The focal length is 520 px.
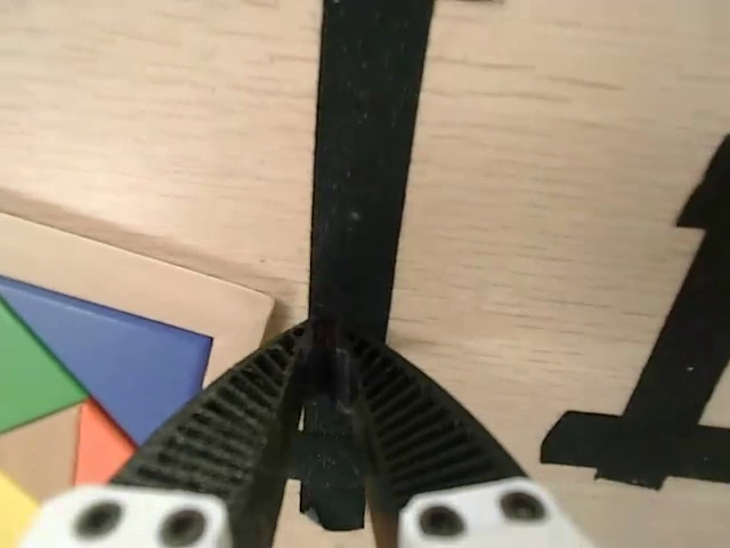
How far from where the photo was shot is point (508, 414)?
130mm

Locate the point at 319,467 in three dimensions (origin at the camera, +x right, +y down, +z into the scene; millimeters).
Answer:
(-11, 55, 142)

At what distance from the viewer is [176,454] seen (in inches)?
3.43

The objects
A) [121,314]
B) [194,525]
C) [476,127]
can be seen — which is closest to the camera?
[194,525]

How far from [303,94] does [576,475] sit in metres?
0.120

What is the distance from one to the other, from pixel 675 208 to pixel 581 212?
0.018 metres

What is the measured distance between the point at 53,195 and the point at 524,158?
0.095 meters

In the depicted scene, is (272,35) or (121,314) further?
(121,314)

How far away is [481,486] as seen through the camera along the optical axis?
8.0 centimetres

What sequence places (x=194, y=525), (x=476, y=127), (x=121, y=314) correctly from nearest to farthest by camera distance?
(x=194, y=525)
(x=476, y=127)
(x=121, y=314)

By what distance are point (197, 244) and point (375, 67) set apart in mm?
52

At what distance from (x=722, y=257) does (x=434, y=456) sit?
74 millimetres

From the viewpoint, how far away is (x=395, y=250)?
0.110m

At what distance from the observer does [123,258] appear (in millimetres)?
113

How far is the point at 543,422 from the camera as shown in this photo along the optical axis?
0.430ft

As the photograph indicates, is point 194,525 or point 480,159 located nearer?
point 194,525

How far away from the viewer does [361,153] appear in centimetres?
10.0

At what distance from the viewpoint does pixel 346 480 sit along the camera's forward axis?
0.472ft

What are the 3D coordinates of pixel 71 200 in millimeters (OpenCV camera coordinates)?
(-59, -14, 107)

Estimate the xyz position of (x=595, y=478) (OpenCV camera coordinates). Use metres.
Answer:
(0.064, 0.057, 0.140)

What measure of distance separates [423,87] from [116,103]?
57 mm

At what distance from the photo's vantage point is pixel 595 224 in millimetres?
105

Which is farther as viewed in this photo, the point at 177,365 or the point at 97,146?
the point at 177,365
